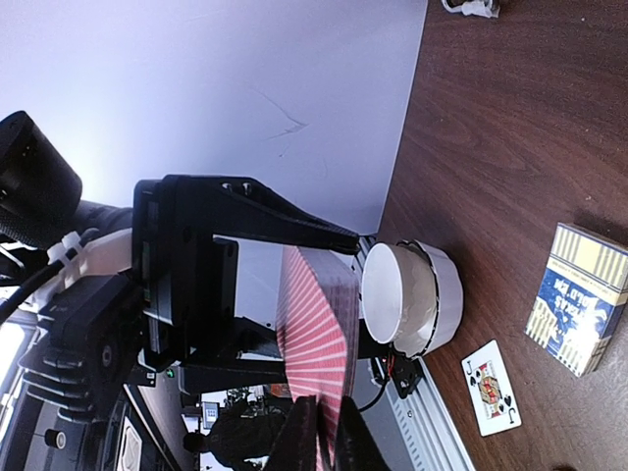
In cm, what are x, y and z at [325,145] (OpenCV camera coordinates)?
(1.0, -14.3, 53.5)

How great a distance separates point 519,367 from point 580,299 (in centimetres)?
10.1

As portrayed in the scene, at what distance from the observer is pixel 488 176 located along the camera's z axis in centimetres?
29.7

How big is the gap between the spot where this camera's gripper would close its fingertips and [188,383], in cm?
8.7

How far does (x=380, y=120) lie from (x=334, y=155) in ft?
0.319

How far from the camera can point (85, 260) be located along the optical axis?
0.355 ft

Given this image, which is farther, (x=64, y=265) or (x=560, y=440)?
(x=560, y=440)

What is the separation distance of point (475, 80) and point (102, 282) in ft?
1.203

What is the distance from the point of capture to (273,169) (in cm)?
54.8

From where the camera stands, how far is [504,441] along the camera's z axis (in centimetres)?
23.8

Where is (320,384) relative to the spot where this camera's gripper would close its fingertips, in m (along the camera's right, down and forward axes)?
(-0.001, -0.008, 0.004)

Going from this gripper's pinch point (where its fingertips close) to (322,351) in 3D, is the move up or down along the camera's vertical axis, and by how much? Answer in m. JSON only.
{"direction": "up", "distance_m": 0.018}

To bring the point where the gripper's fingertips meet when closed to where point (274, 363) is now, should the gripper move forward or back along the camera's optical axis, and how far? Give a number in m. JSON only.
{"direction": "forward", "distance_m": 0.063}

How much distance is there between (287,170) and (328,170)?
7.0 centimetres

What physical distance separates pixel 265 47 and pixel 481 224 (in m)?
0.381

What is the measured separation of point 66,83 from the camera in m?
0.396

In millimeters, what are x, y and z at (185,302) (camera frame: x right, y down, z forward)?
(-65, 34, 152)

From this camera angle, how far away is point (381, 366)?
51.8 cm

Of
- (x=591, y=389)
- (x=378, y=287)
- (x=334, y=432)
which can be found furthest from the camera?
(x=378, y=287)

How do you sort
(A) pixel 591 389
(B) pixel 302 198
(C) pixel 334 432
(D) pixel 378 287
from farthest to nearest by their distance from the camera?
1. (B) pixel 302 198
2. (D) pixel 378 287
3. (A) pixel 591 389
4. (C) pixel 334 432

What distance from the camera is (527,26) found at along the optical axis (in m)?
0.220

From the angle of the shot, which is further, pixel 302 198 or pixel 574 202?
pixel 302 198

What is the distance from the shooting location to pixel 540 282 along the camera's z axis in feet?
0.754

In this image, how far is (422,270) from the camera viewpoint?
33.1 cm

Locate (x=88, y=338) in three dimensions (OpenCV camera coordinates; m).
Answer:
(-0.062, 0.028, 0.072)

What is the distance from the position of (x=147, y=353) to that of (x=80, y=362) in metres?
0.095

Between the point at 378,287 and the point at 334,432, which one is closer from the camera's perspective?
the point at 334,432
